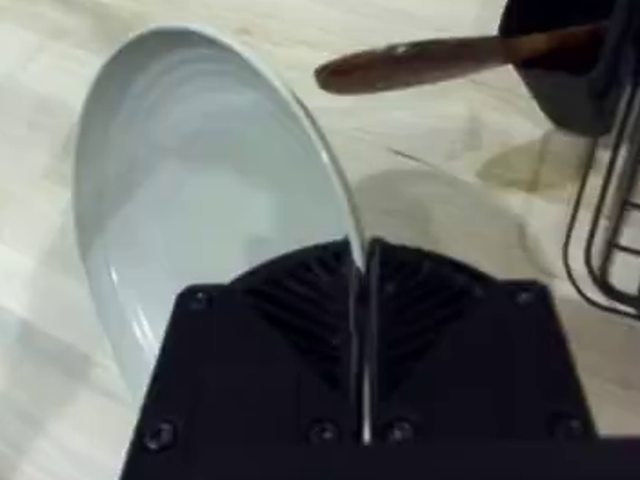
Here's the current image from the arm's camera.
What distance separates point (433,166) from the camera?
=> That's 0.453 metres.
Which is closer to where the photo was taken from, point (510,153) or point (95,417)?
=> Point (510,153), by the look of it.
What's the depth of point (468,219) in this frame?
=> Around 0.438 metres.
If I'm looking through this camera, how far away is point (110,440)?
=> 0.516 metres from the camera.
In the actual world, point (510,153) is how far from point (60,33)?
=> approx 0.423 metres
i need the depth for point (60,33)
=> Approximately 0.609 metres.
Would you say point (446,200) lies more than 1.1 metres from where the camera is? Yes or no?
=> no
